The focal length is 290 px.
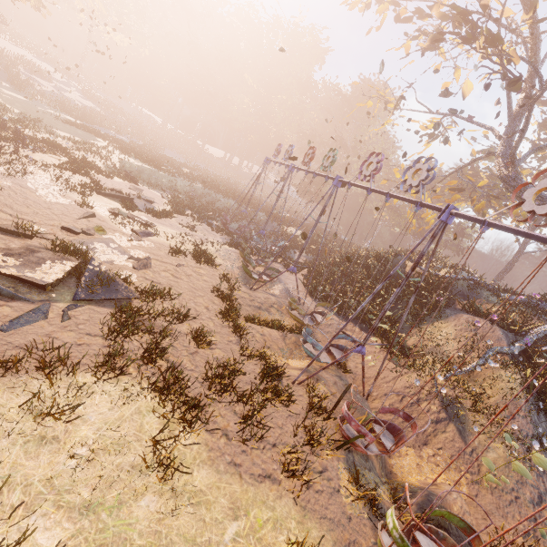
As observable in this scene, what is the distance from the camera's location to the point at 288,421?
22.9 ft

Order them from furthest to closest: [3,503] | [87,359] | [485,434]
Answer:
[485,434] > [87,359] > [3,503]

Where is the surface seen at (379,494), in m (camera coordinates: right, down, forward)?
(2.23, 4.67, 6.09)

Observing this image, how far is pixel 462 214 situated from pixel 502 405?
8115 millimetres

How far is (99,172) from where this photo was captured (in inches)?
799

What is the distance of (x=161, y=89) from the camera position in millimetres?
64040

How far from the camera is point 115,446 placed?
4739mm

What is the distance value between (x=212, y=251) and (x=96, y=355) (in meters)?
11.0

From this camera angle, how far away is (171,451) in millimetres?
4785

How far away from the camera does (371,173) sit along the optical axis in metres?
10.7

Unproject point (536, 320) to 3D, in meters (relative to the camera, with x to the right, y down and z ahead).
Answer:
(13.87, 2.51, 15.62)

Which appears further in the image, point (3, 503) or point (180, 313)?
point (180, 313)

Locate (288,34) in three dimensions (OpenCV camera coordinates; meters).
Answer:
(2.87, -49.57, 61.14)

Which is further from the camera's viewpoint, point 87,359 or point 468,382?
point 468,382

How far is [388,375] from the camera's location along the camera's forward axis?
11.8 m

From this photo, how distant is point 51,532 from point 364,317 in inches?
556

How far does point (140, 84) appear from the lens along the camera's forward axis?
211ft

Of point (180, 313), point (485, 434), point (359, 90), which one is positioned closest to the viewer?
point (180, 313)

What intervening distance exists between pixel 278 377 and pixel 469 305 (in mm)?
12657

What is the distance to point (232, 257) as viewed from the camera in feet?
57.5

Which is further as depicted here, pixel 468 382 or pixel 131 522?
pixel 468 382

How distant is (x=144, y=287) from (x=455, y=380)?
12.4 m

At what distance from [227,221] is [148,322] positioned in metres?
15.9
